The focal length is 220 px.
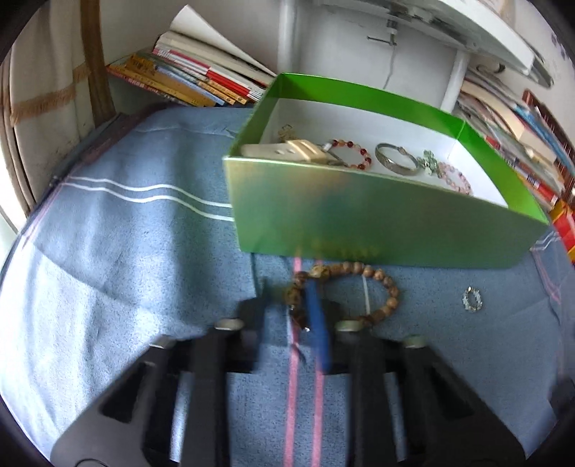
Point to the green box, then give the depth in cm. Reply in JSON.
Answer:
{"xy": [377, 219], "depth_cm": 10.9}

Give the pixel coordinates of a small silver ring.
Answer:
(472, 300)

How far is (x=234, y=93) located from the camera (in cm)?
28.5

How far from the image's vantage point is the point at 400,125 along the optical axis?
244 mm

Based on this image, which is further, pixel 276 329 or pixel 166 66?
pixel 166 66

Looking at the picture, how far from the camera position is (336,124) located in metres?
0.247

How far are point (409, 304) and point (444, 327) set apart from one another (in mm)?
35

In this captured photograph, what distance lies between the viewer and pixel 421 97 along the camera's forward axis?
37.4 centimetres

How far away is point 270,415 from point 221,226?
0.129 metres

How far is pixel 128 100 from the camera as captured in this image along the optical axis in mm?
276

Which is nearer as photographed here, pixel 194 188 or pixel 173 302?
pixel 173 302

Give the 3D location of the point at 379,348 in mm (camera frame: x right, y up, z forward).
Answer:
(32, -41, 63)

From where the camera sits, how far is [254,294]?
0.419 feet

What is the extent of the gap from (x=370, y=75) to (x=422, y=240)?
0.426 meters

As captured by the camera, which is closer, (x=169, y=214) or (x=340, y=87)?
(x=169, y=214)

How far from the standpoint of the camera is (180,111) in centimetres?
28.2

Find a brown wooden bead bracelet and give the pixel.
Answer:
(374,284)

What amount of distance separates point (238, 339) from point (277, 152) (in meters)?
0.087

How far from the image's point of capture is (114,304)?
10.8 centimetres

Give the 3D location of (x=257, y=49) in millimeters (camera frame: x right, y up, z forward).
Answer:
(-59, 357, 331)
